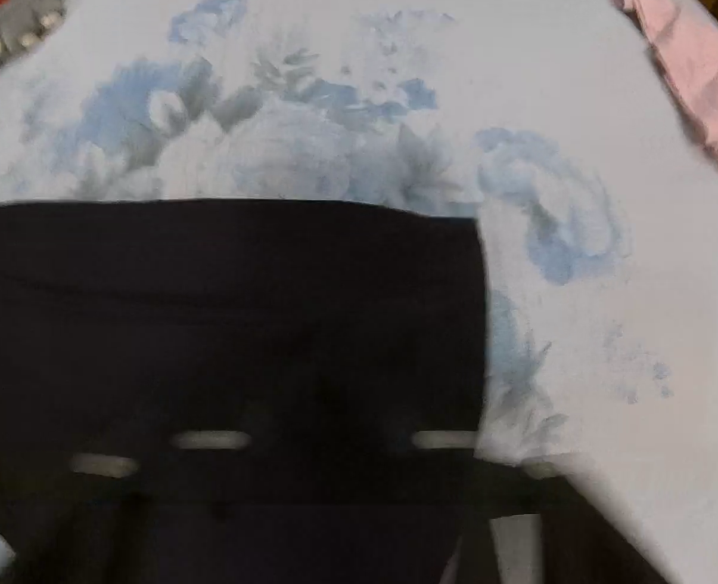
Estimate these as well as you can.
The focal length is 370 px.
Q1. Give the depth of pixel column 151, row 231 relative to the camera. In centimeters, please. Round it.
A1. 15

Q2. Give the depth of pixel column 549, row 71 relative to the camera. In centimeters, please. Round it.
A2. 17

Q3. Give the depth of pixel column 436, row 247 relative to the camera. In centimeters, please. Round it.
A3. 14

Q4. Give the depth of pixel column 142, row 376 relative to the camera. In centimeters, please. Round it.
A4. 13

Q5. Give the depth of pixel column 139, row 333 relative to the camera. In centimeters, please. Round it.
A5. 14

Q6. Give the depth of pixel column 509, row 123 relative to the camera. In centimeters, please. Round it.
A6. 16

